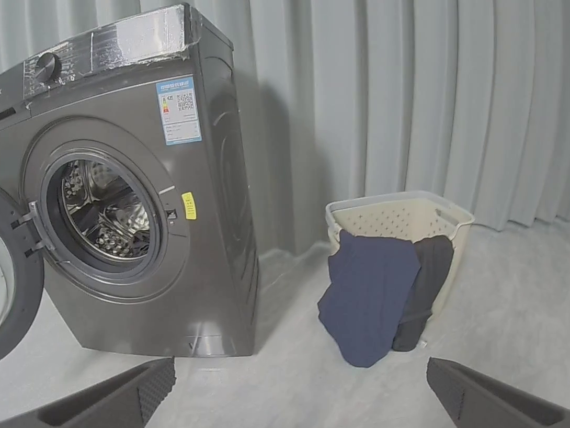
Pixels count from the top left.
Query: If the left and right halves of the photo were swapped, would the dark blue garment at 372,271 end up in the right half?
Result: No.
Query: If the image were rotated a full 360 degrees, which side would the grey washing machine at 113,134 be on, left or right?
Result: Left.
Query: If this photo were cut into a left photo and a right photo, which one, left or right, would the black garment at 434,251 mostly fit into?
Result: Right.
